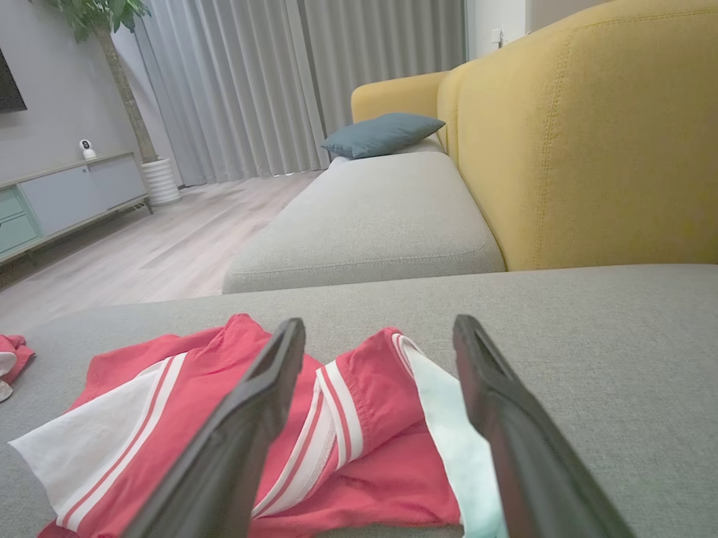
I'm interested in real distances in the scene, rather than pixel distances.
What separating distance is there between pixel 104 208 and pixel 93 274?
959mm

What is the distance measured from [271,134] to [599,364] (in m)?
3.99

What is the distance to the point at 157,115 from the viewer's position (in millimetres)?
3848

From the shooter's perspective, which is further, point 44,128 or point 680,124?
point 44,128

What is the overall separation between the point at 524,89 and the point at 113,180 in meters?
3.02

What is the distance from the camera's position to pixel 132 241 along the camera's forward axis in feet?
8.01

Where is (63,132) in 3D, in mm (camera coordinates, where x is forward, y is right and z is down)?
(2760, -2136, -988)

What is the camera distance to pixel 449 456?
0.608 ft

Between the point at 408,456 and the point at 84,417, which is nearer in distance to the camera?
the point at 408,456

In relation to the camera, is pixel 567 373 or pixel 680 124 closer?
pixel 567 373

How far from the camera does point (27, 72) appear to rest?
99.42 inches

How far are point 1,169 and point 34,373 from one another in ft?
8.93

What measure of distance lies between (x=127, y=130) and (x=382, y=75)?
7.621ft

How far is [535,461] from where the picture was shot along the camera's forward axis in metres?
0.06

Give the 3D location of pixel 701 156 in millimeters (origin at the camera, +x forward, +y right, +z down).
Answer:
(479, 465, -155)

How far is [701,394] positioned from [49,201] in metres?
2.97

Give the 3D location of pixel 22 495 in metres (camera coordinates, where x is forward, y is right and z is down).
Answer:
(0.271, -0.264, 0.176)

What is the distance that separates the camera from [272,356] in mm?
96

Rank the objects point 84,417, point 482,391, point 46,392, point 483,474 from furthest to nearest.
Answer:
point 46,392
point 84,417
point 483,474
point 482,391

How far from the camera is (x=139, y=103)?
358.7 centimetres

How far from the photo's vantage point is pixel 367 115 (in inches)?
112.46

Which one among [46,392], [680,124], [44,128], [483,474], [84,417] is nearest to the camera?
[483,474]

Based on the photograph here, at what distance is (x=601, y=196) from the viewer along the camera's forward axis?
52.1cm
